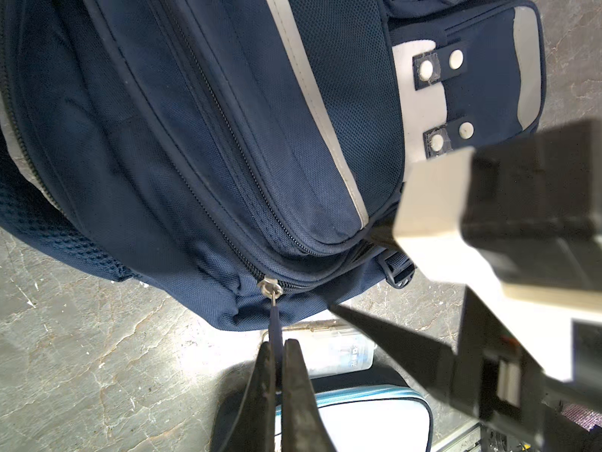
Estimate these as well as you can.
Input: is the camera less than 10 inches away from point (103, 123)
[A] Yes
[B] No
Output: [A] Yes
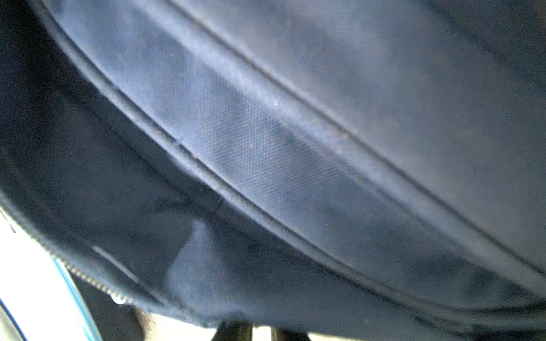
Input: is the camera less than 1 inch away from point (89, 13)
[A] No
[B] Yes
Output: [A] No
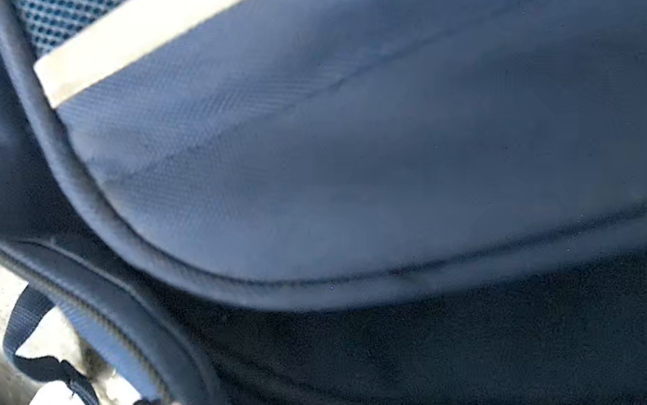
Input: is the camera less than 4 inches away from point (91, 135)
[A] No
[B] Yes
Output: [B] Yes
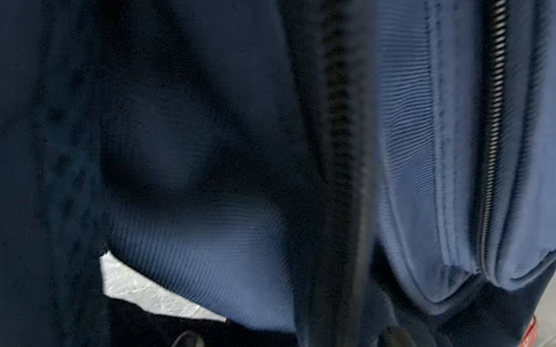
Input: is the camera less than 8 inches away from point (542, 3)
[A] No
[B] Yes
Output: [B] Yes
